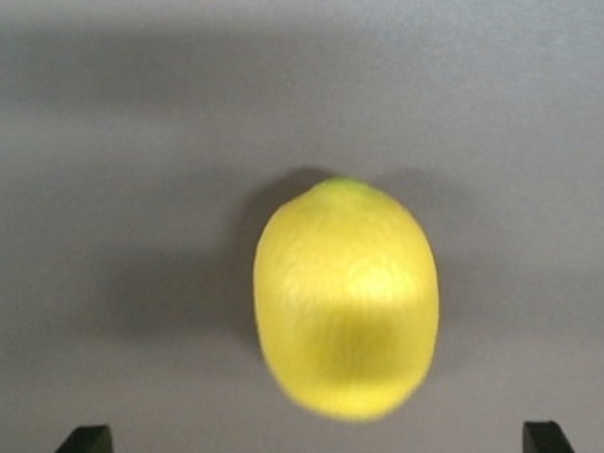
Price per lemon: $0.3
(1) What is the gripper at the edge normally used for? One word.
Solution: Grasping
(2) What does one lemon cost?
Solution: $0.3 per lemon
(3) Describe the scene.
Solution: A single yellow lemon with a slightly green tip rests on a plain grey surface, casting soft shadows around it. Two dark gripper tips show at the bottom corners of the view.
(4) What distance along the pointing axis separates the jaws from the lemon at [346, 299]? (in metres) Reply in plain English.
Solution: I'd say 0.035 m.
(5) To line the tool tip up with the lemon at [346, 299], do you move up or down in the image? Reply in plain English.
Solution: Go up.
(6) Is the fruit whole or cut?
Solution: The fruit is whole.
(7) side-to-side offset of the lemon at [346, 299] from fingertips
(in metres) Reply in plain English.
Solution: Estimate: 0.006 m right.
